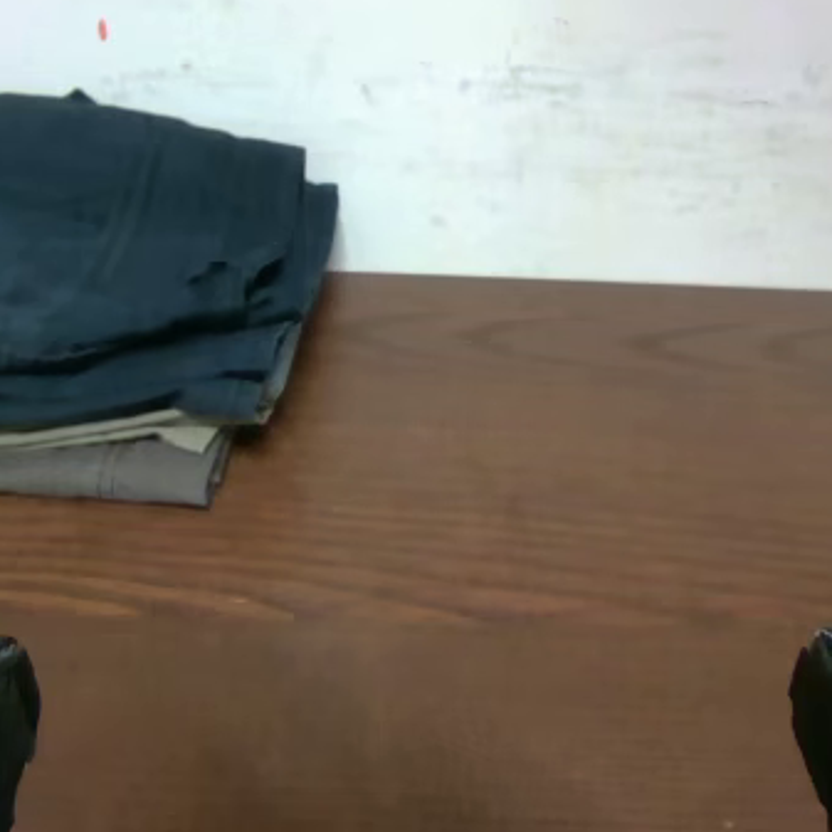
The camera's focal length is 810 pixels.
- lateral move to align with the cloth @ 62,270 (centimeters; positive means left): +20
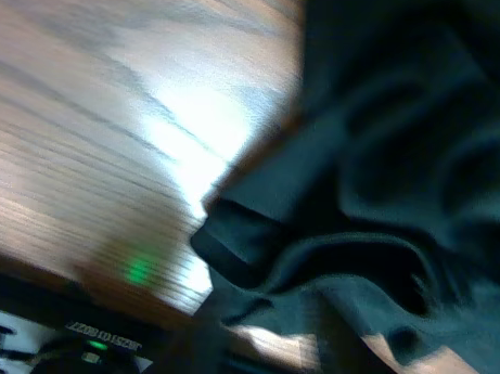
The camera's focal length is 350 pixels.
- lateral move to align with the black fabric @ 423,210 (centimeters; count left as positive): -8
